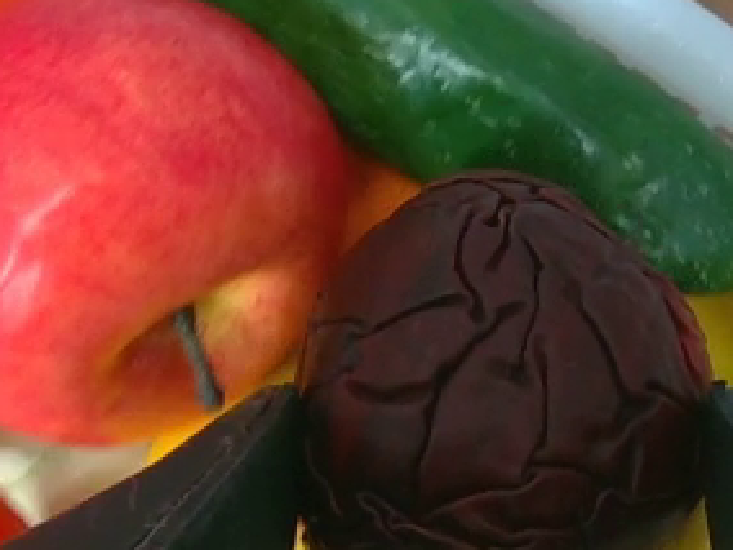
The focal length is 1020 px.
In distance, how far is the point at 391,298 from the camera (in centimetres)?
13.8

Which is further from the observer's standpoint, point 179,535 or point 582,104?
point 582,104

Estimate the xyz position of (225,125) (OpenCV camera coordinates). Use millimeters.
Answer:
(-20, -22, 152)

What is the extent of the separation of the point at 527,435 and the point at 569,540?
0.01 metres

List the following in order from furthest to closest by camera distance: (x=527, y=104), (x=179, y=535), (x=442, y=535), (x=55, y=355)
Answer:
(x=527, y=104) → (x=55, y=355) → (x=442, y=535) → (x=179, y=535)

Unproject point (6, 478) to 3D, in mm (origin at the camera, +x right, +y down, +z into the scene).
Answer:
(-76, 44, 228)

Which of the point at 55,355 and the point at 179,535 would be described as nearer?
the point at 179,535

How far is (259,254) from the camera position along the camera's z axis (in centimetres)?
16.3

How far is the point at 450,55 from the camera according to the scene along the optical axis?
17.9cm

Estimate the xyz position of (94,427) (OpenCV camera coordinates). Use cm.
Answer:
(-4.3, 2.4, 17.0)

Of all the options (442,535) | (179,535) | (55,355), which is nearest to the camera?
(179,535)

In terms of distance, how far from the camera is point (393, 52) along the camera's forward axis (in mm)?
180

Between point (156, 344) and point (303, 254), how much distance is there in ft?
0.09

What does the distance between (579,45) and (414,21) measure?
3.1cm

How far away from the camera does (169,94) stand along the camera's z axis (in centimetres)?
14.9

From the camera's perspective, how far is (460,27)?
17.9cm

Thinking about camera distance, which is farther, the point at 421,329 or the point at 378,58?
the point at 378,58

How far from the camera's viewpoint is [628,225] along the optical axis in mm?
181

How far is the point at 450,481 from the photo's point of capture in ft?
0.41

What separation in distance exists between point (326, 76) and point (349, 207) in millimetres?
24

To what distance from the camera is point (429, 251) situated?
140mm
